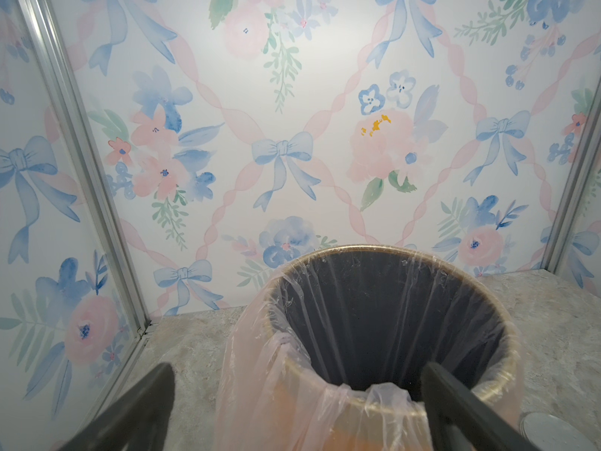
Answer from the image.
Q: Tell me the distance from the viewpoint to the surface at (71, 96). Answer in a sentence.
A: Measured from the camera, the surface at (71, 96) is 479mm away.
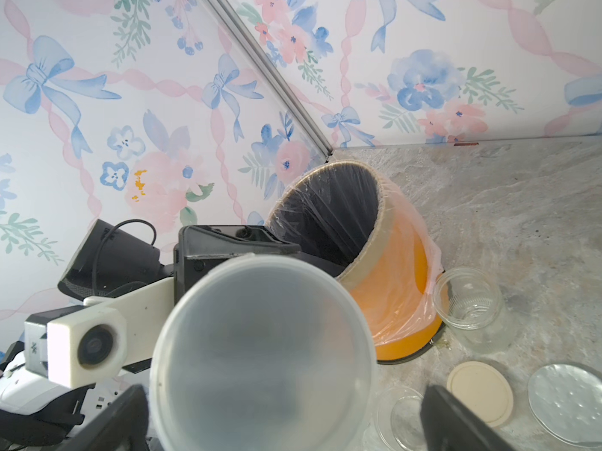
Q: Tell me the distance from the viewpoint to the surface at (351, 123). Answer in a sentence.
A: Measured from the camera, the surface at (351, 123) is 868mm away.
